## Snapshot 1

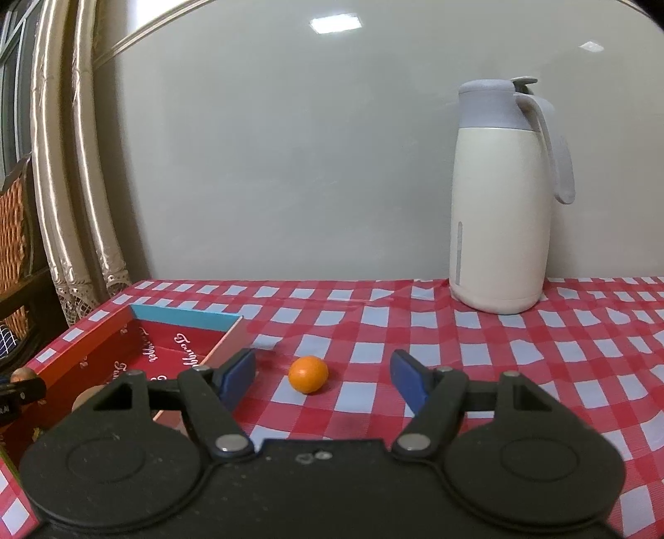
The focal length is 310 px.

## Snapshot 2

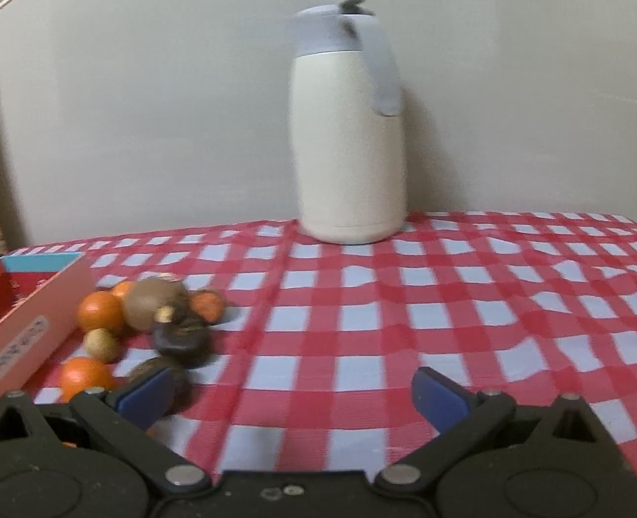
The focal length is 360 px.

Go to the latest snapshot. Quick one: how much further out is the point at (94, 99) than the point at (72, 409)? Approx. 41.0 cm.
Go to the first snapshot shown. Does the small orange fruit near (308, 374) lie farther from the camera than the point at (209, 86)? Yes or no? No.
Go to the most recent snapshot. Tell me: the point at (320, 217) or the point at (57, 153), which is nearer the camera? The point at (320, 217).
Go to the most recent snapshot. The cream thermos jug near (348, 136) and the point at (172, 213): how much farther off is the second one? Approx. 19.8 cm.
